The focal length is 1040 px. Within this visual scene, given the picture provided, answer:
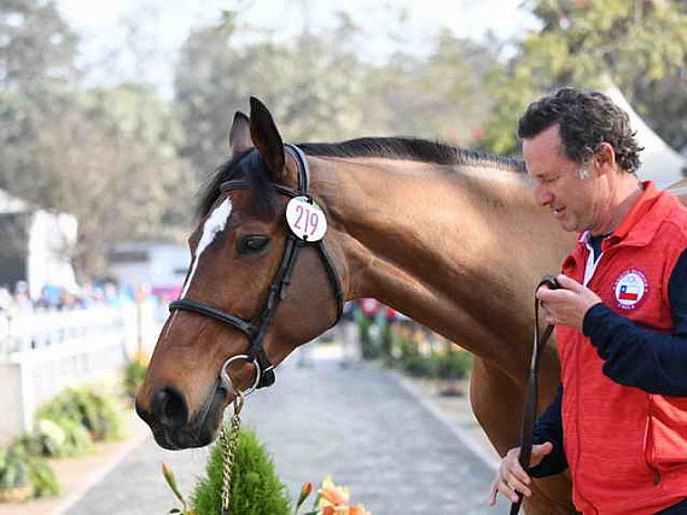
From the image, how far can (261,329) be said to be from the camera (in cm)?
279

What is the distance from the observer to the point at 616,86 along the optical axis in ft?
45.5

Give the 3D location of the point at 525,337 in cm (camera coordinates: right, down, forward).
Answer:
(54, 24, 310)

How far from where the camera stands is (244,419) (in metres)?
12.6

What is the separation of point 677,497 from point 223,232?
1.33m

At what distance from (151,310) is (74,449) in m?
9.94

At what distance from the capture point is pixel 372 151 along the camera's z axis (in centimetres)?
327

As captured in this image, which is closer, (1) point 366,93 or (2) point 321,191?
(2) point 321,191

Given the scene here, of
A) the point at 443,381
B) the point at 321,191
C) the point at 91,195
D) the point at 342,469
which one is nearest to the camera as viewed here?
the point at 321,191

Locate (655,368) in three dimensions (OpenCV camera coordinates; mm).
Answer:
(610, 217, 2026)

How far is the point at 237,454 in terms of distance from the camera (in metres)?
3.72

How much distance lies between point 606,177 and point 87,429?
999 centimetres

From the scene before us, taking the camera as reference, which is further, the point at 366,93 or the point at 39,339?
the point at 366,93

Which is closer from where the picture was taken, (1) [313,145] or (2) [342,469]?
(1) [313,145]

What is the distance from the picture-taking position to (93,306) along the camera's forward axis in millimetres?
19244

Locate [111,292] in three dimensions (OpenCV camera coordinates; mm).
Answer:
(-6058, 915, 27179)

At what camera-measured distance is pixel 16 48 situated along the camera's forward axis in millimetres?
55341

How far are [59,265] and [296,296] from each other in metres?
39.4

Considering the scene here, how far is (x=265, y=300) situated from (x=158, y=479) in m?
6.69

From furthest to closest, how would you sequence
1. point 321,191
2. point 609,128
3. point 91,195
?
point 91,195 > point 321,191 > point 609,128

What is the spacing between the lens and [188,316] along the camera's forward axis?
272 cm

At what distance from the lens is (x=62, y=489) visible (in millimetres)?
8755

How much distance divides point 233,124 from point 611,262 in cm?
146
